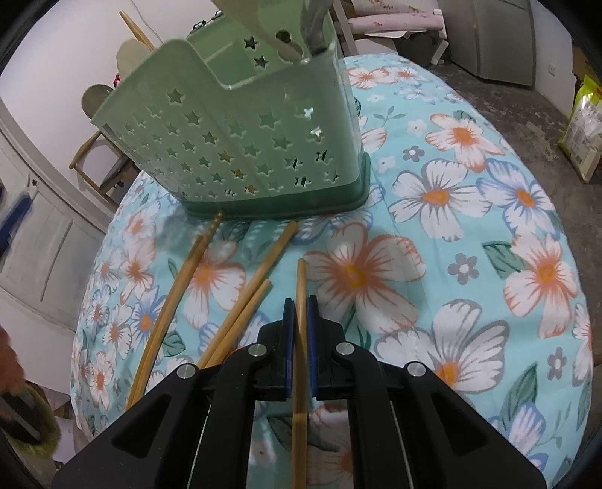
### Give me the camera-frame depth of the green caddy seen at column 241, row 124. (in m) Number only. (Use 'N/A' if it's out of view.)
0.102

